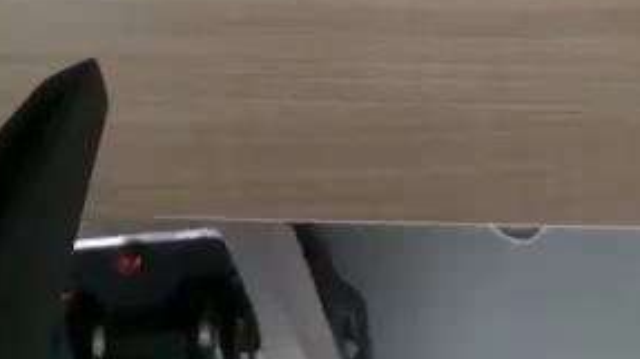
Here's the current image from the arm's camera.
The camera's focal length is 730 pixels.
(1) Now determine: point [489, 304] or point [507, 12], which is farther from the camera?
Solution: point [489, 304]
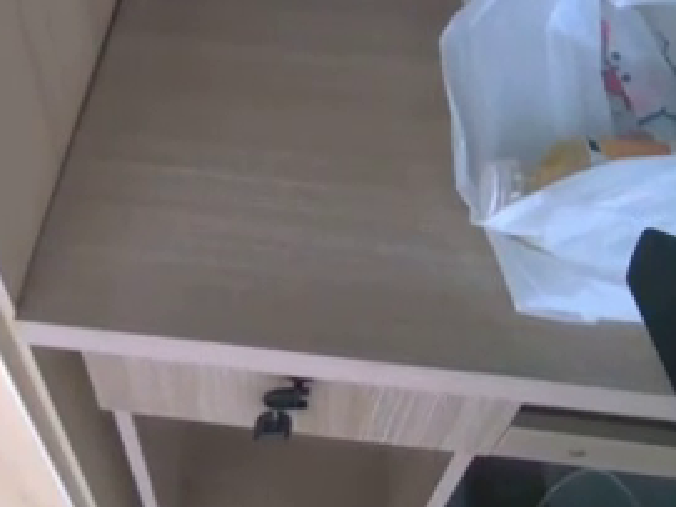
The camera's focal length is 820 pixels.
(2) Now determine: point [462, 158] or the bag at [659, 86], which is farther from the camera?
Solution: bag at [659, 86]
